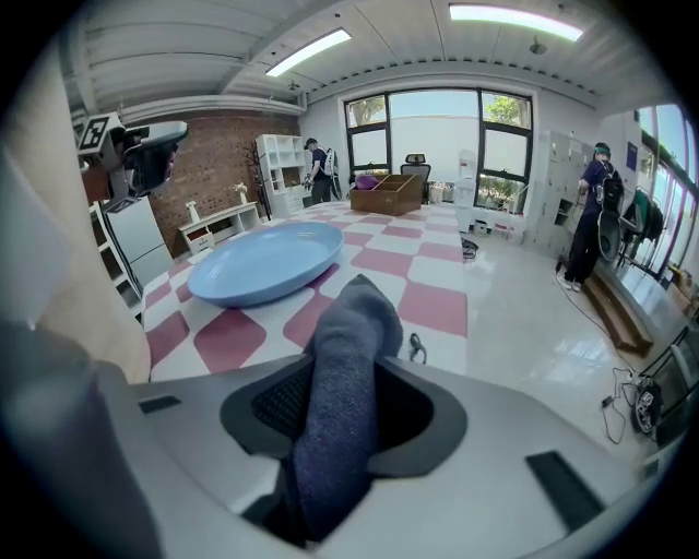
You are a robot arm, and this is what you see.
Along the viewing direction, how far away is the point at (485, 261)?
A: 0.88 m
B: 1.70 m
C: 0.23 m
D: 0.45 m
Answer: B: 1.70 m
depth check: the point at (251, 178) beyond the plate at (267, 262)?
A: No
B: Yes
Answer: B: Yes
Would the point at (497, 246) be farther from the viewpoint than the point at (409, 309)?
A: No
B: Yes
Answer: B: Yes
How far away from the viewer does the point at (478, 297) sit?
A: 1.91 m
B: 0.82 m
C: 1.25 m
D: 2.90 m
Answer: C: 1.25 m
